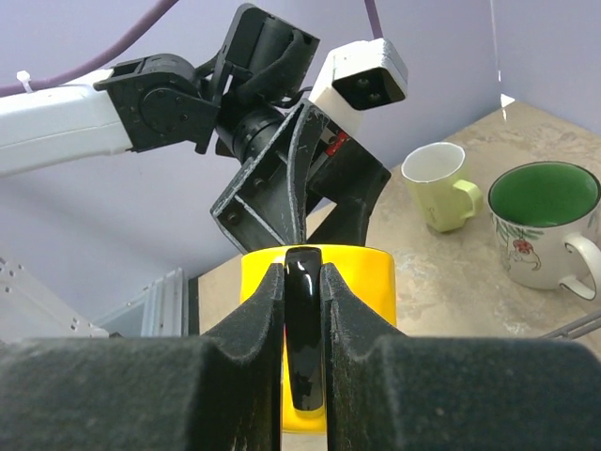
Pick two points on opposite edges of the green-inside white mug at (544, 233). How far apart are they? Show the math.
True size: about 14.4 cm
Endpoints: (544, 162), (544, 288)
Size in the image = 288 - 162 = 126 px
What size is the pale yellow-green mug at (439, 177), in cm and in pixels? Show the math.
True size: about 12.4 cm
Endpoints: (426, 146), (459, 226)
Size in the image = sqrt((459 - 426)^2 + (226 - 146)^2) = 87 px
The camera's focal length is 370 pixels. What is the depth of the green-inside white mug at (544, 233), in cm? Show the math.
Depth = focal length * true size / size in the image = 370 * 14.4 / 126 = 42.3 cm
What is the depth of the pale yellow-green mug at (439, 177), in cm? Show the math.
Depth = focal length * true size / size in the image = 370 * 12.4 / 87 = 52.7 cm
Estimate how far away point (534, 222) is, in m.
0.47
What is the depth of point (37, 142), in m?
0.28
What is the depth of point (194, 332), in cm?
64.7
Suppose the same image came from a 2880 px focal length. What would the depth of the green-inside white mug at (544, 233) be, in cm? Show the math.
Depth = focal length * true size / size in the image = 2880 * 14.4 / 126 = 329.1 cm
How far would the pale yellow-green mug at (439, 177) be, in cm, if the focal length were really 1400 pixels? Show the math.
Depth = focal length * true size / size in the image = 1400 * 12.4 / 87 = 199.5 cm
